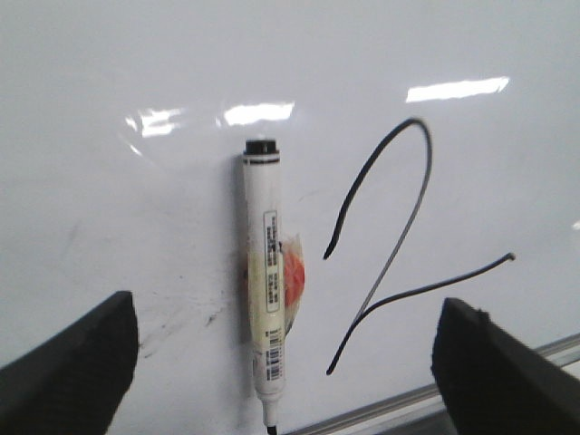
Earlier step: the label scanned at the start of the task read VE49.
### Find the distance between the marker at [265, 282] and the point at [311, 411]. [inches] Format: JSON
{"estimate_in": 3.9}

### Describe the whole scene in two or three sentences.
A white pen-like object with a black end and a printed label lies on a shiny pale surface, partly over a red patch. To its right is a thin, dark, curved piece that looks like a wire or cord. Two dark, blurry gripper fingers show at the lower left and lower right edges.

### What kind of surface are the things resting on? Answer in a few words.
A shiny, pale, smooth surface

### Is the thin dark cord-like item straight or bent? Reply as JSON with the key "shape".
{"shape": "bent"}

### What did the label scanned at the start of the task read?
The label scanned at the start of the task read VE49.

